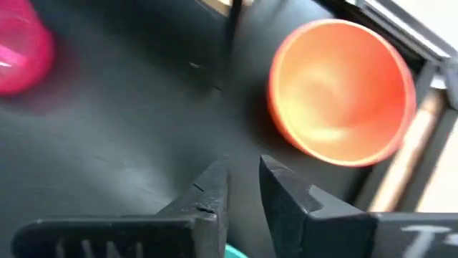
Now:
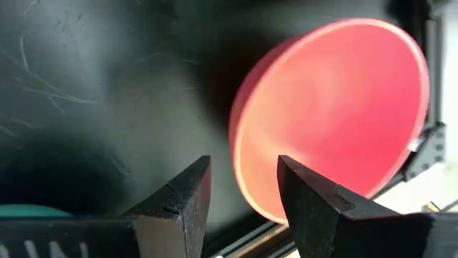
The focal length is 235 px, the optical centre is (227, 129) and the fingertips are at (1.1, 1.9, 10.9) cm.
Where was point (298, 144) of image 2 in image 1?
[335, 124]
